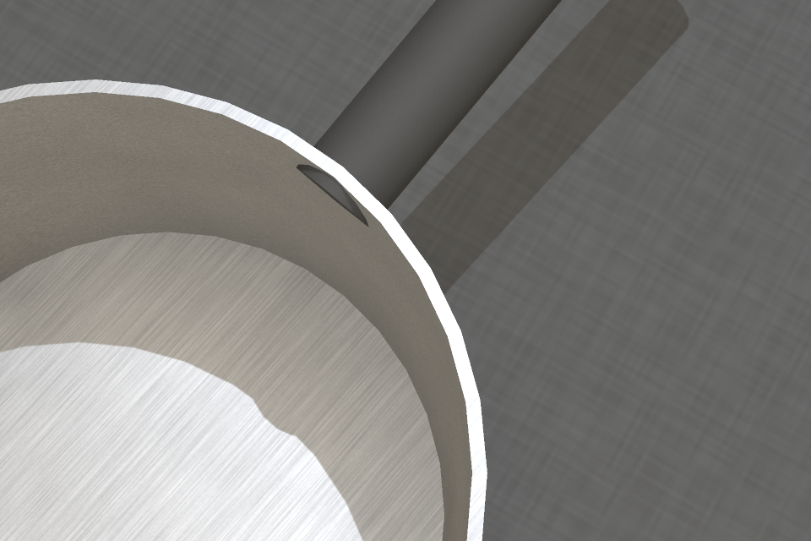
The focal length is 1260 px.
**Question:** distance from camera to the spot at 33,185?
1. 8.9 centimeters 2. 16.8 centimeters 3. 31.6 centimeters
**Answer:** 3.

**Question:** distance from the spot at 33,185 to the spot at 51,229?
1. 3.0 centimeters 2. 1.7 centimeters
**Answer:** 1.

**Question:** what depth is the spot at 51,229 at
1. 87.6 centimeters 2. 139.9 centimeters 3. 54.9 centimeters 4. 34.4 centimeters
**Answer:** 4.

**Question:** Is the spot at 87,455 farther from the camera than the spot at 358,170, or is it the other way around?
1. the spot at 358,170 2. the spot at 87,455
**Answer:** 2.

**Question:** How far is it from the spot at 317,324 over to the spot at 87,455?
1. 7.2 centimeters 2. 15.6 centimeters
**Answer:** 1.

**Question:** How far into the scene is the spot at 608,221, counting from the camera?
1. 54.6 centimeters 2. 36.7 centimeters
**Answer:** 2.

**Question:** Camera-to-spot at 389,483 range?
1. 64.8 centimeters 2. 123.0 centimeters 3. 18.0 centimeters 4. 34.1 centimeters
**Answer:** 4.

